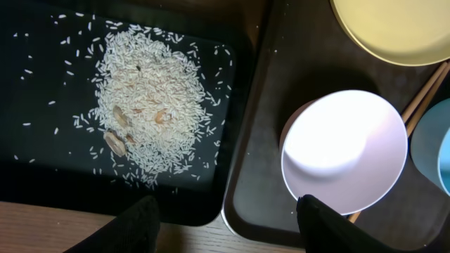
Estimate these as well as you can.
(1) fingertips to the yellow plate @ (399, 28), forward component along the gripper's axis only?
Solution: 7.1 inches
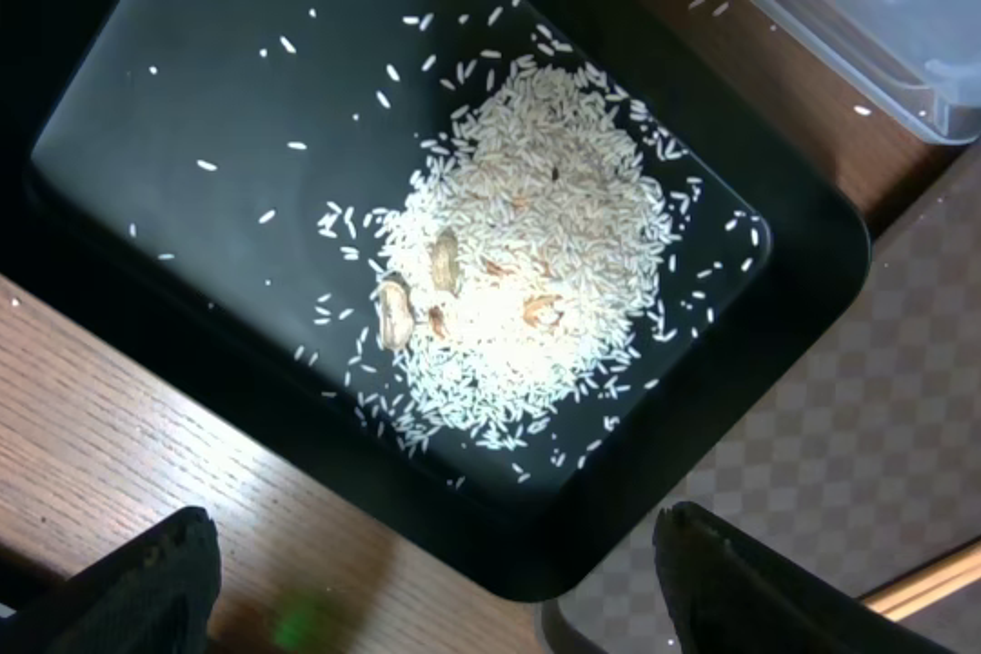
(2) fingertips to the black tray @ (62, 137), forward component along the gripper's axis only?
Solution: 5.9 inches
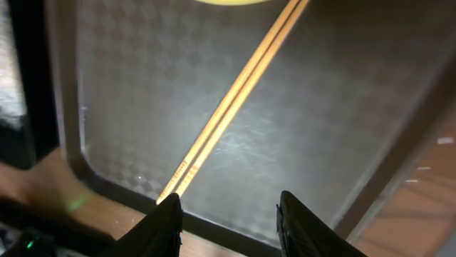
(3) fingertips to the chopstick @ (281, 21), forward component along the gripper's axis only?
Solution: 4.0 inches
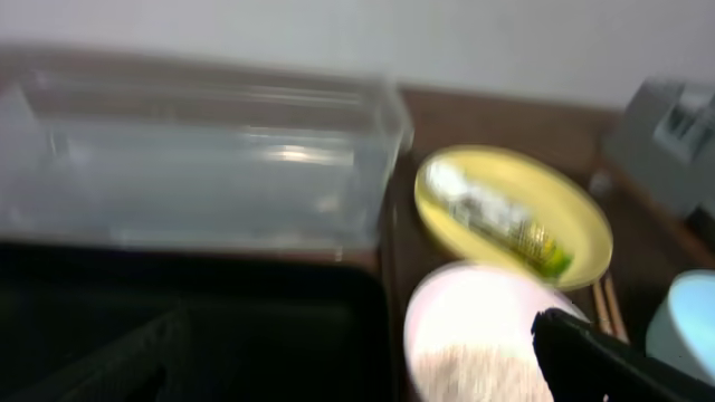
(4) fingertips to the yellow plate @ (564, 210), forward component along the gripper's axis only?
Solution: 10.2 inches
